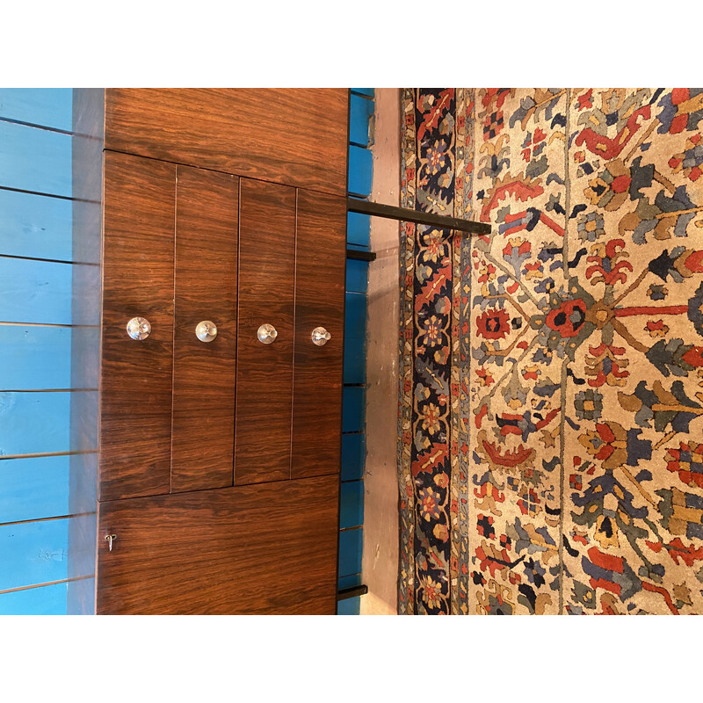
The nearer to the camera, of the dark metal bar located at (415, 217) and the point at (365, 474), is the dark metal bar located at (415, 217).
Measured from the camera, the closer of the point at (477, 132) and the point at (655, 145) is the point at (655, 145).
Straight-line distance, the point at (655, 145) to the dark metal bar located at (415, 217): 36.4 centimeters.
